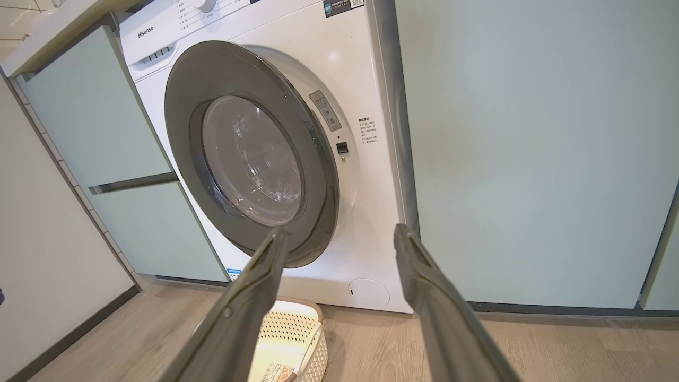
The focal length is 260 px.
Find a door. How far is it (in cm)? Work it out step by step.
Location: (186, 105)
Edge pixels: (184, 53), (321, 254)
Size in the image = √((321 − 184)² + (254 − 53)²) = 243 px
Physical size ≈ 49.4 cm
Distance = focal length × physical size / size in the image = 260 × 49.4 / 243 = 52.9 cm
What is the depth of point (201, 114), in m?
0.60
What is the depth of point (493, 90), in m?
0.41
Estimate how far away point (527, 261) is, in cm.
52.6
